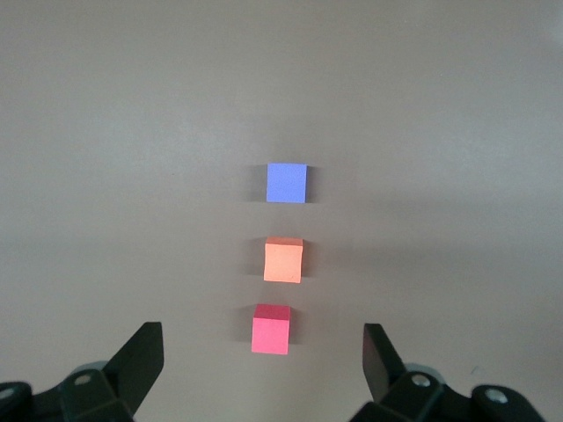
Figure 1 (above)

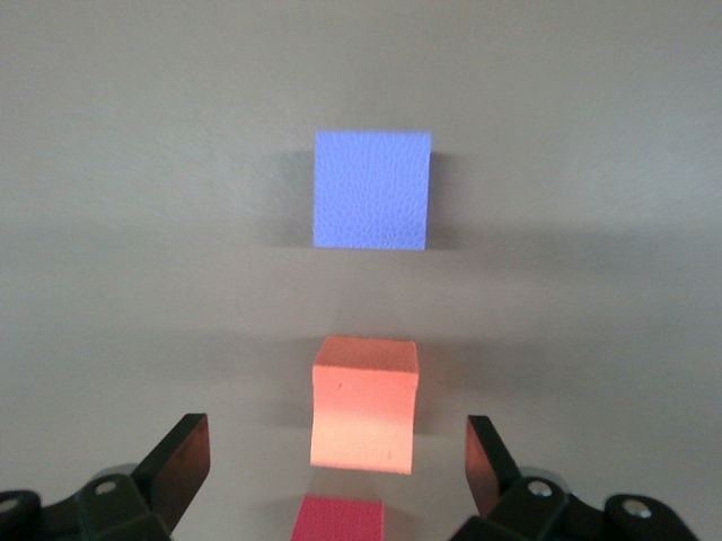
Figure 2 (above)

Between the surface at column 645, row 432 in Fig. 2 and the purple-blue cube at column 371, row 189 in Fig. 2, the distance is 25.6 centimetres.
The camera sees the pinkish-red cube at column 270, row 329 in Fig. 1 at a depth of 57.1 centimetres.
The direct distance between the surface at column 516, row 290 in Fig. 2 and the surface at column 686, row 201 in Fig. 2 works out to 12.0 centimetres.
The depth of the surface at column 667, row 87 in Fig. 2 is 26.7 centimetres.
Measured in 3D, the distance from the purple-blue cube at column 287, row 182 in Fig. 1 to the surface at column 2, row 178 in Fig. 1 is 51.2 centimetres.
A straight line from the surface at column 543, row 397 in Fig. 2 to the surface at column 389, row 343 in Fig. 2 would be 11.4 centimetres long.
